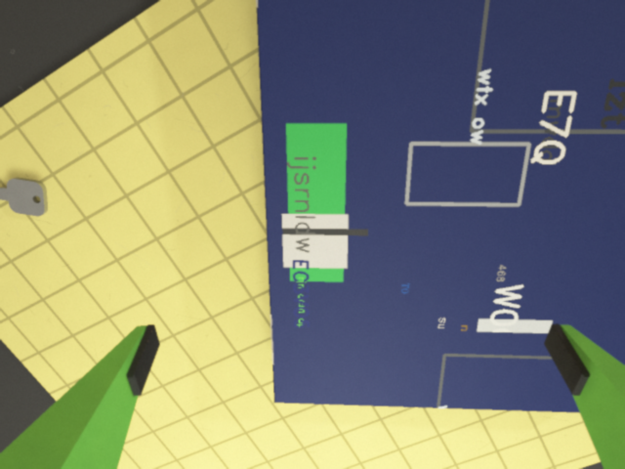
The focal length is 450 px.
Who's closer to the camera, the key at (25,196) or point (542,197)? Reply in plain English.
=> Point (542,197) is in front.
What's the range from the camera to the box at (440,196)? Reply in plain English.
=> 19.2 centimetres, roughly.
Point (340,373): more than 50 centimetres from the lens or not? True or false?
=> false
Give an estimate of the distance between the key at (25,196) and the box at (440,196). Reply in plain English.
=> About 20.1 centimetres, straight-line.
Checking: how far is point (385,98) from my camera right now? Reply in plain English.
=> Its depth is about 17.8 centimetres.
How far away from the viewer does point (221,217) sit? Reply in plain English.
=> That's 22.8 centimetres.
